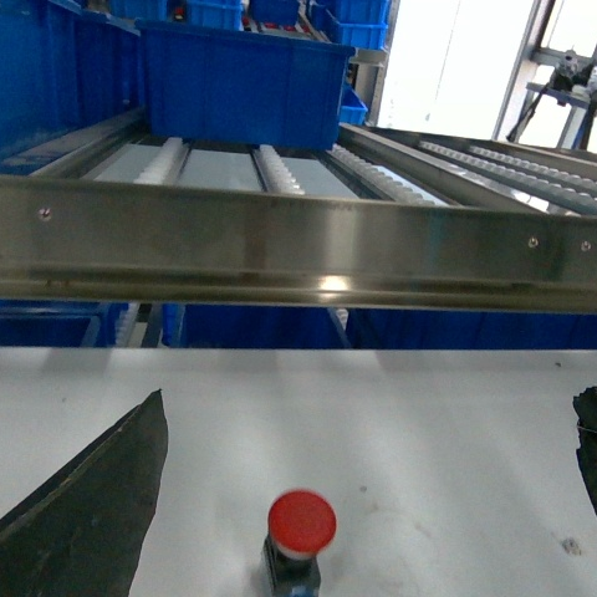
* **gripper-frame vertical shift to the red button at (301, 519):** 170 millimetres down
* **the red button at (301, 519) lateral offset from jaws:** 19 millimetres to the left
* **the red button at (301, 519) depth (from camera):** 277 millimetres
